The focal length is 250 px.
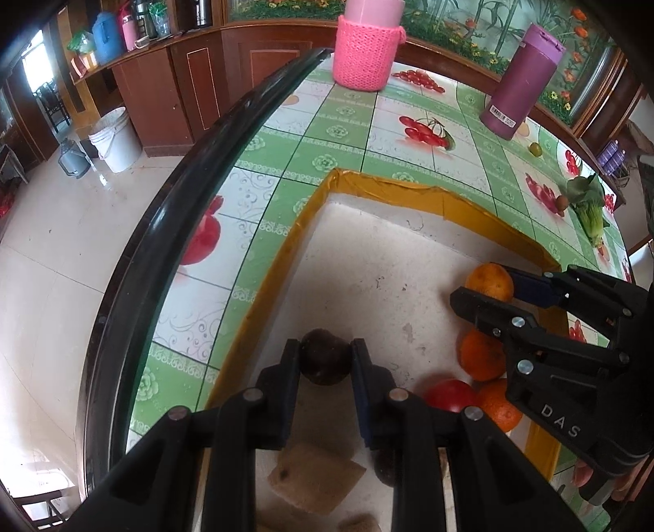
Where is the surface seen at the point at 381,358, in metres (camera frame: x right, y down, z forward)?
(0.032, 0.043, 0.133)

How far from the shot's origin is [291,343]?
0.115 metres

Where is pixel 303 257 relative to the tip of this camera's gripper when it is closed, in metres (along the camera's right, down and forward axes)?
(-0.012, -0.049, 0.019)

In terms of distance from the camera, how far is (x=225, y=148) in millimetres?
177

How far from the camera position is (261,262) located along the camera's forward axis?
14.9 centimetres

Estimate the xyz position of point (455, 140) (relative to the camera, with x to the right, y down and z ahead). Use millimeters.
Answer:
(155, -166, 232)

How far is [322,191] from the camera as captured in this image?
0.451 feet

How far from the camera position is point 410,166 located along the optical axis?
0.198 m

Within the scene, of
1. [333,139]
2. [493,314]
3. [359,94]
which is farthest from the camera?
[359,94]

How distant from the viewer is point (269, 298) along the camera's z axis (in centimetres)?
11.6

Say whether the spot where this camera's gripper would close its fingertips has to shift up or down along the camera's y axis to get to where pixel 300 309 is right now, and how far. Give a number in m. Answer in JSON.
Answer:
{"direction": "up", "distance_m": 0.019}

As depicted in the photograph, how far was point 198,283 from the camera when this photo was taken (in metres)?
0.139

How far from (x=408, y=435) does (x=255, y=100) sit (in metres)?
0.302

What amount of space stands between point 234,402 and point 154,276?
0.353ft

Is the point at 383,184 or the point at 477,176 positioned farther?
the point at 477,176

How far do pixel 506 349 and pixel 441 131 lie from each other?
0.264 metres

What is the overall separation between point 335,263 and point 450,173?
15.7 centimetres

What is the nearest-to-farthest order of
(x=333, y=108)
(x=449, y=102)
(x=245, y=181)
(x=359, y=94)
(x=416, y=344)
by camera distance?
(x=416, y=344) < (x=245, y=181) < (x=333, y=108) < (x=359, y=94) < (x=449, y=102)

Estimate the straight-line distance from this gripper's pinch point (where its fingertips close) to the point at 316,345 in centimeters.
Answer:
1.8

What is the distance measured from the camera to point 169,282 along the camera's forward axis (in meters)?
0.136

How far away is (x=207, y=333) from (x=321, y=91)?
0.294 m

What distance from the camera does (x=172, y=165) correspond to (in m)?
1.146

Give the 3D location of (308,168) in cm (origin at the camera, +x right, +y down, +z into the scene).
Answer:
(-1.1, -8.9, 18.4)

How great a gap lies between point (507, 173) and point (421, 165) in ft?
0.454

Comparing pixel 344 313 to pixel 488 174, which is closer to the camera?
pixel 344 313

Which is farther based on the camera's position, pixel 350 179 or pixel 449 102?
pixel 449 102

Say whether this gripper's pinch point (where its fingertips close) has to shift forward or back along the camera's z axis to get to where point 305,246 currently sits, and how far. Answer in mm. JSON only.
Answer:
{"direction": "forward", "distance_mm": 20}
